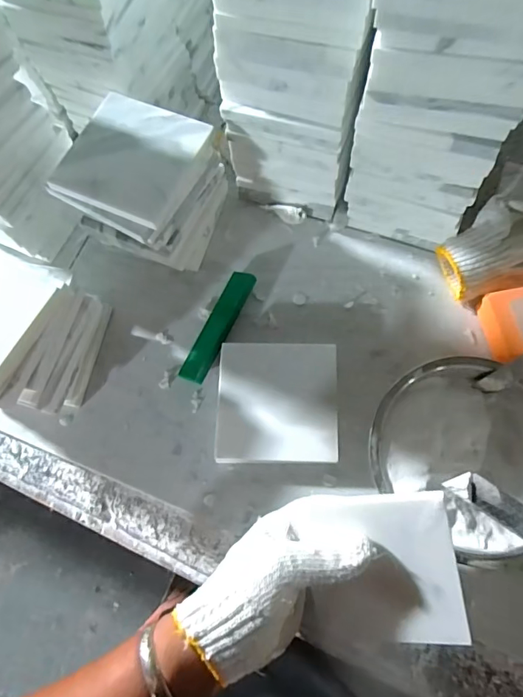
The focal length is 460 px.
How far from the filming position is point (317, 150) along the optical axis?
375 mm

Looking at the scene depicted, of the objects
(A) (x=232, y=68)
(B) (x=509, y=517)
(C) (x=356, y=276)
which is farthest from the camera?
(C) (x=356, y=276)

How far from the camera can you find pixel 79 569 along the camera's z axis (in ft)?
3.659

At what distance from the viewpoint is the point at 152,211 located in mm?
355

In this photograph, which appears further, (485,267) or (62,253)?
(62,253)

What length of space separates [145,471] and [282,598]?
0.165 m

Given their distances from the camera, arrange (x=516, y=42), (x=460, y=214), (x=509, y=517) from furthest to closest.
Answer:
(x=460, y=214)
(x=509, y=517)
(x=516, y=42)

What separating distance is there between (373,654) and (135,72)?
0.528 meters

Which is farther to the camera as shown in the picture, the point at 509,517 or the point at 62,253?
the point at 62,253

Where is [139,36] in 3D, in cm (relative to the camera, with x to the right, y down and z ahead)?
(-10.6, -27.3, 40.3)

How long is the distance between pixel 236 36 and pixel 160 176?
0.359 feet

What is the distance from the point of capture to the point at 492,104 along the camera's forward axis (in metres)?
0.283

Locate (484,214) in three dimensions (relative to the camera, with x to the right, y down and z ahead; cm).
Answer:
(19.8, -11.9, 40.9)

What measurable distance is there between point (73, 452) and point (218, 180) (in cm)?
28.3

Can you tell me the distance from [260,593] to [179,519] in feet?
0.396

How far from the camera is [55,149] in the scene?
0.407m

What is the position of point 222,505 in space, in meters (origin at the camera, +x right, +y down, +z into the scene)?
(-0.032, 0.129, 0.380)

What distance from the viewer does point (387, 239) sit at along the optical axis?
45.1 centimetres

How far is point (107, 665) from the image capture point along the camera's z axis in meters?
0.294

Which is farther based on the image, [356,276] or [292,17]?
[356,276]

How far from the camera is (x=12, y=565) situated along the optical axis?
3.697ft

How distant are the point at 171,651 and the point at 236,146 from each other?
1.279 feet

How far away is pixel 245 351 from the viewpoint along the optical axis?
0.401 meters
